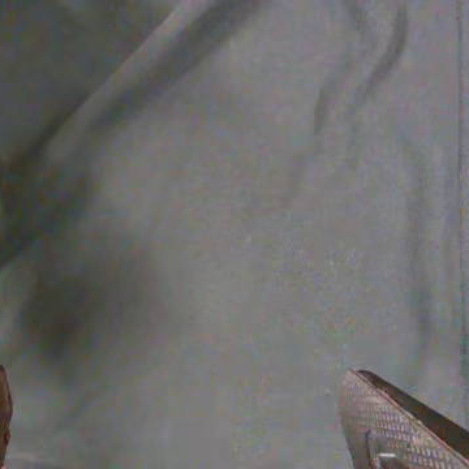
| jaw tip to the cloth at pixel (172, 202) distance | 6.6 inches |
